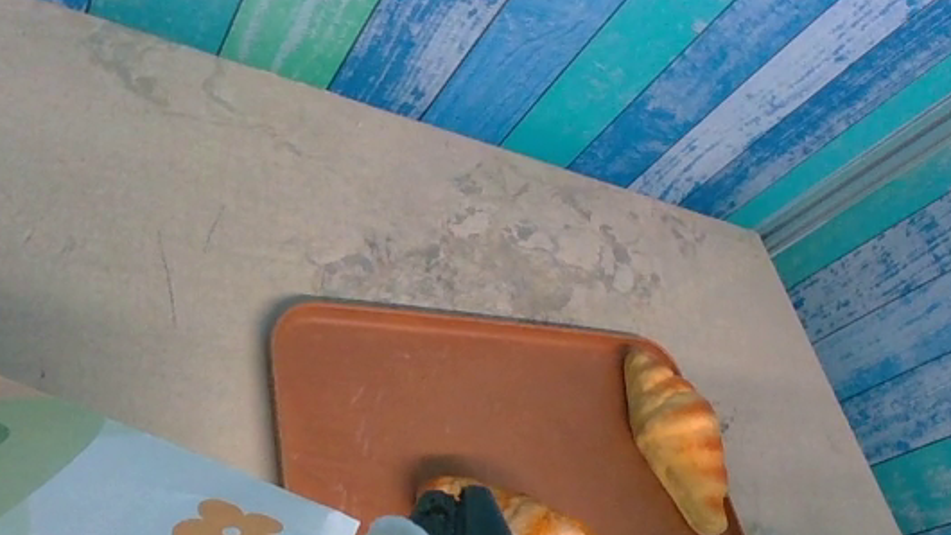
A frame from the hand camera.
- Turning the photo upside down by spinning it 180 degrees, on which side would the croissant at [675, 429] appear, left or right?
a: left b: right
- a
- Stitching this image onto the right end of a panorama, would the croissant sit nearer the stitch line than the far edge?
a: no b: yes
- a
